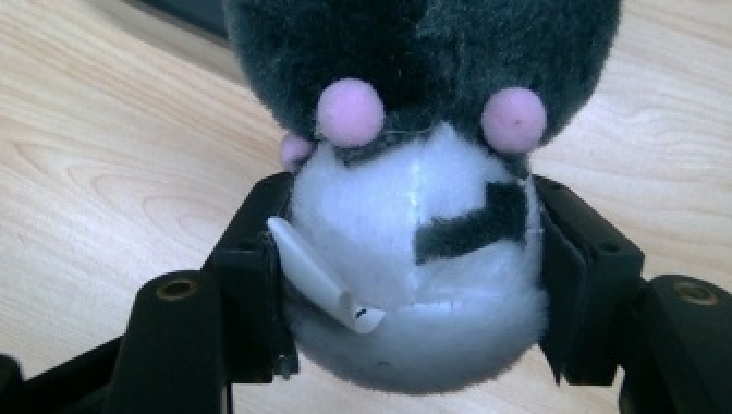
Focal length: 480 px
Input: Can you estimate how far the surface at (412, 253) is from the surface at (53, 162)? [centimetres]
Output: 25.3
Input: In terms of distance to the camera, which is greater: the surface at (582, 218) or the surface at (53, 162)?
Output: surface at (53, 162)
Input: Tell me the distance from the viewpoint to the surface at (64, 90). [centimetres]
Output: 25.2
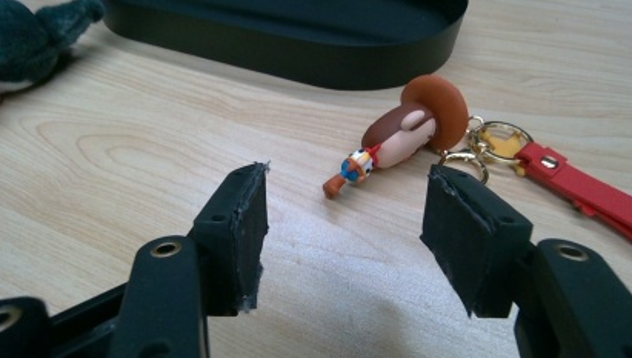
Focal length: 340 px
Input: Can you estimate how far the surface at (580, 68) is from the surface at (578, 220)? [centimetres]
Output: 13.3
Input: In terms of distance to the camera, which is greater: the surface at (133, 223) or the surface at (525, 285)?
Output: surface at (133, 223)
Input: Tell me the distance from the viewpoint to the surface at (578, 220). [centimetres]
Output: 14.4
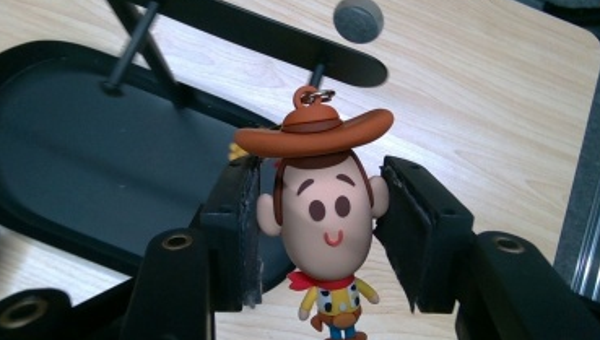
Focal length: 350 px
Input: Can you estimate how far the surface at (223, 163) is from the surface at (379, 150)? [centimetres]
Output: 14.2
Input: Tell me the distance from the viewpoint to the surface at (52, 235). [centimetres]
Output: 28.3
